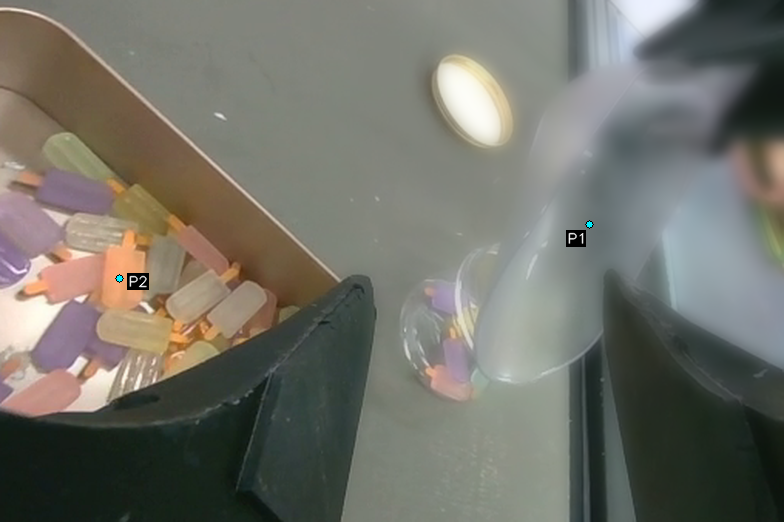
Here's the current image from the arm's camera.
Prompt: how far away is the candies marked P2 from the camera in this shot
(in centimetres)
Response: 25.3 cm

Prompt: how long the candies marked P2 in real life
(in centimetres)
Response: 3.3 cm

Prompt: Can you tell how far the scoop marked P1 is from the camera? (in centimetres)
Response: 17.9 cm

